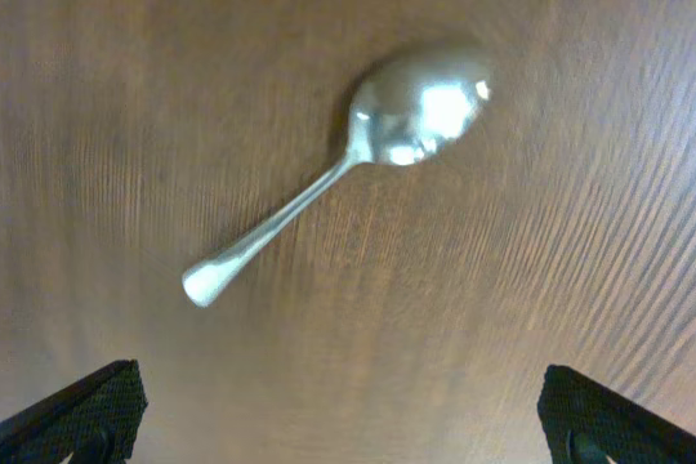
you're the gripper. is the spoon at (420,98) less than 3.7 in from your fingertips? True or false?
False.
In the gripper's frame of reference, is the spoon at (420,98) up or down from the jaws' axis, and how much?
Up by 1.9 in.
